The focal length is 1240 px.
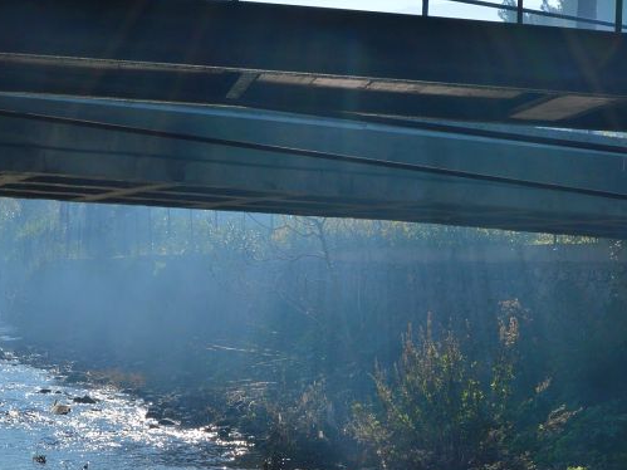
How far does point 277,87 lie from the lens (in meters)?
11.3

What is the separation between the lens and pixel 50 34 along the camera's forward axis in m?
9.57

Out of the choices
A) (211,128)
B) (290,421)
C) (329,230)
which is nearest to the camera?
(211,128)

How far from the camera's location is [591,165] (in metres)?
18.6

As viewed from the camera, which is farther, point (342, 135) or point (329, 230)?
point (329, 230)

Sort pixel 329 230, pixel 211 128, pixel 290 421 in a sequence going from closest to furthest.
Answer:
pixel 211 128, pixel 290 421, pixel 329 230

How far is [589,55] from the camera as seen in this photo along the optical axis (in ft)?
35.2

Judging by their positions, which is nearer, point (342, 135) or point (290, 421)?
point (342, 135)

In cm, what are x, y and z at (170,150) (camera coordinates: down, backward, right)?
(-107, -1605, -182)

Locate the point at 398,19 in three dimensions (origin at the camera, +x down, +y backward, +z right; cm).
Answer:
(-174, -1023, 70)

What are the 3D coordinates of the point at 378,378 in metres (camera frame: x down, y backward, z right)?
(3.43, -29.40, 1.56)

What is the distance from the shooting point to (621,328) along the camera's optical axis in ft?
90.9

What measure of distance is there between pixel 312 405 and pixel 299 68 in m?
19.2

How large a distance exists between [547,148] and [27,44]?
410 inches

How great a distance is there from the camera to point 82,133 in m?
15.2

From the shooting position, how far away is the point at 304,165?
16.9 meters

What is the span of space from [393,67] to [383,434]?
13.7m

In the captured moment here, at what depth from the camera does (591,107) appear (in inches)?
453

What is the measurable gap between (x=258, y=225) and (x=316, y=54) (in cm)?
4776

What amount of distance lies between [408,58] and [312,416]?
724 inches

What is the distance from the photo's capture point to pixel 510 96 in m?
11.1

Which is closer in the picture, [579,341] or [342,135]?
[342,135]

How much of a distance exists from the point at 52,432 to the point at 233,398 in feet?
17.7
